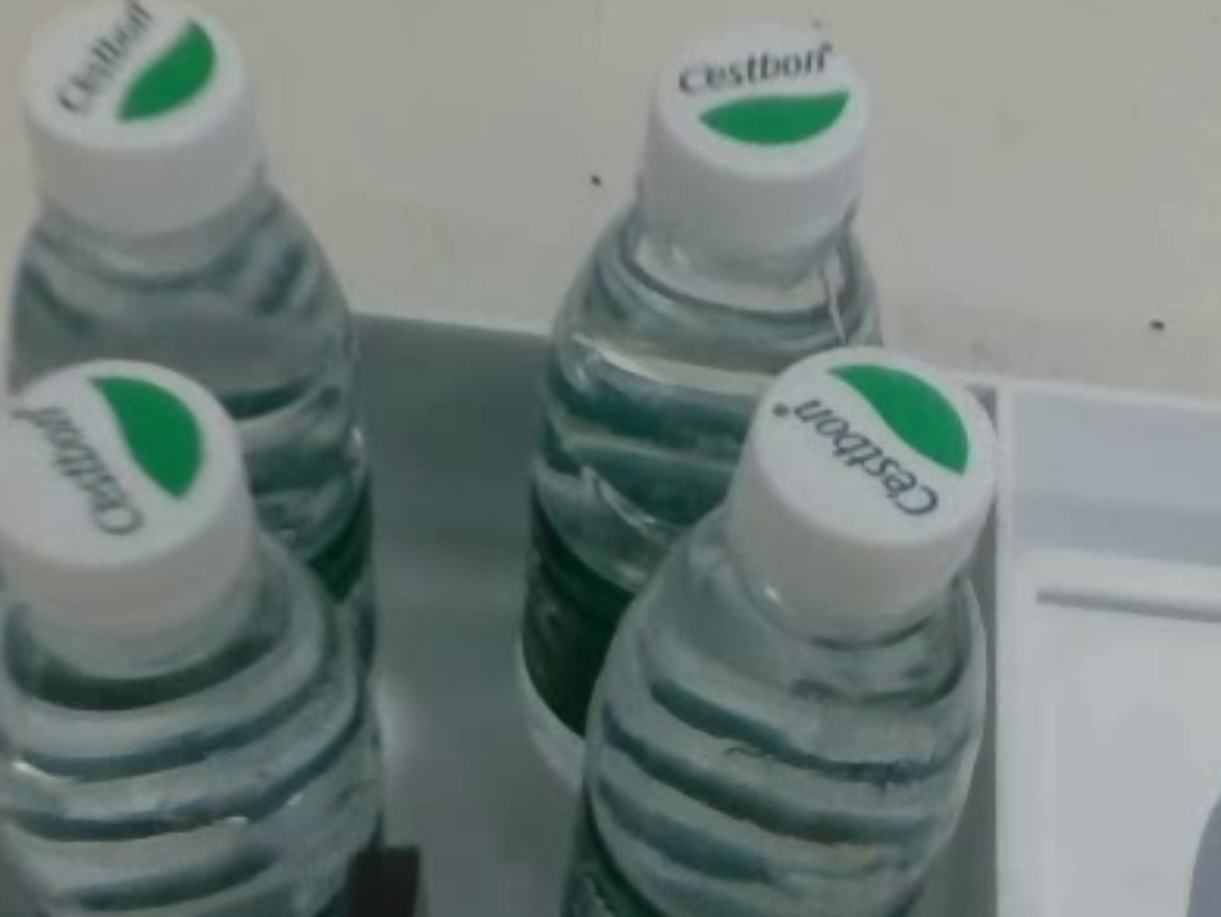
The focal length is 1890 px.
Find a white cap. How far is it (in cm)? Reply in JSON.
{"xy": [862, 474], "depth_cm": 23.1}
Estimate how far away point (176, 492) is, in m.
0.23
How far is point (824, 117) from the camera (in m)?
0.27
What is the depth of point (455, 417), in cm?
40.8
